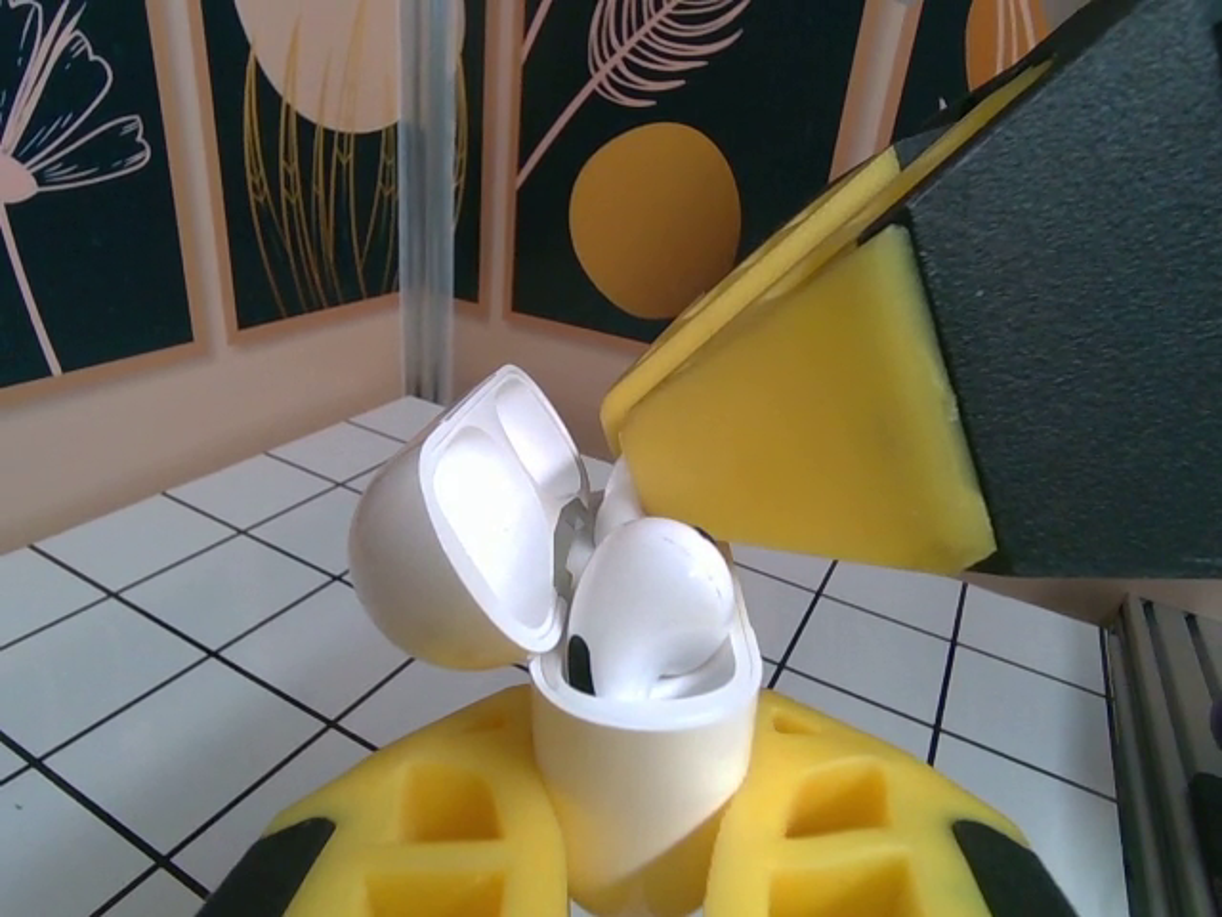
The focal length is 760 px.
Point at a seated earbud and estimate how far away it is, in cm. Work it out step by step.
Location: (652, 616)
Opposite edges: (571, 609), (734, 609)
Apparent size = 734 - 571 = 163 px
Physical size: about 1.5 cm
Depth = focal length * physical size / apparent size = 760 * 1.5 / 163 = 7.0 cm
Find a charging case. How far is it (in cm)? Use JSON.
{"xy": [472, 545], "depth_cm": 6.2}
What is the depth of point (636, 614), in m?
0.066
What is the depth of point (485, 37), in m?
0.724
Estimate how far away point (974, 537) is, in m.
0.071
